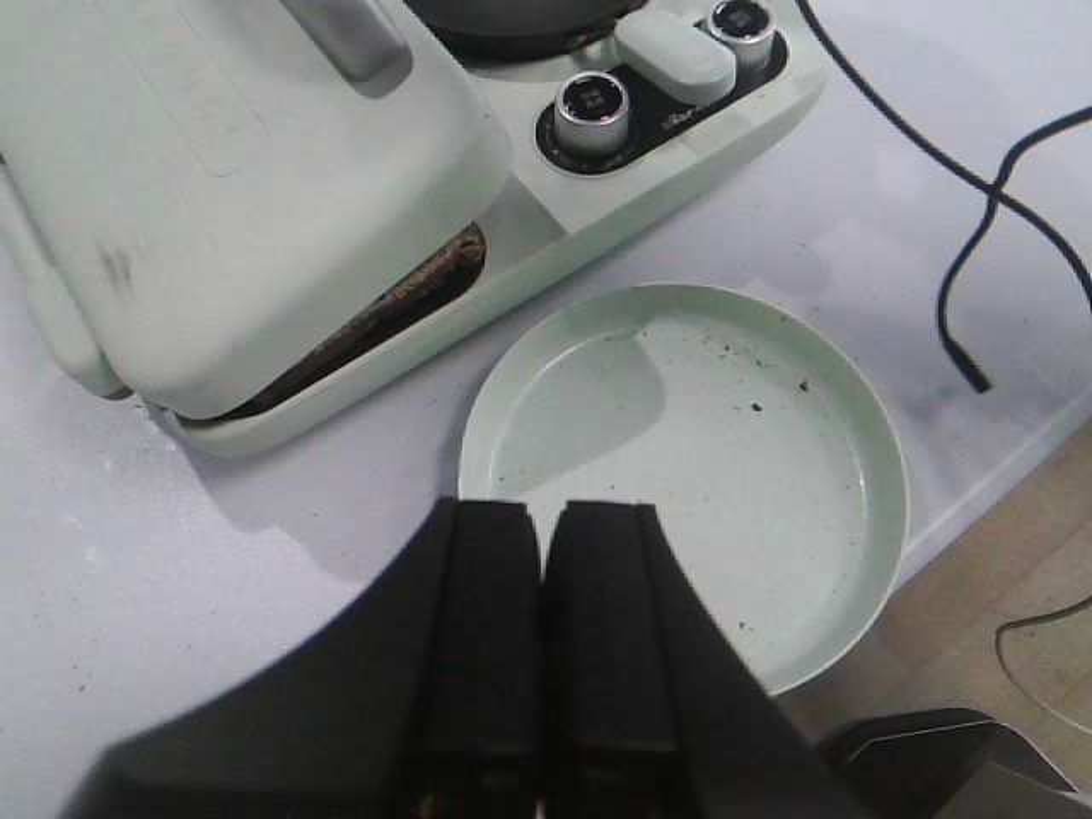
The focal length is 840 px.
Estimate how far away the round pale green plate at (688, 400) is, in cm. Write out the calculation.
Actual size ≈ 18.3 cm
Opposite edges: (522, 339), (895, 576)
Size in pixels = sqrt((895 - 522)^2 + (576 - 339)^2) = 442 px
Distance from the camera = focal length * actual size / size in pixels = 840 * 18.3 / 442 = 34.8 cm
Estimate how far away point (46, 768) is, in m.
0.33
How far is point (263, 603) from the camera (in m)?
0.35
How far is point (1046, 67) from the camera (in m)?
0.47
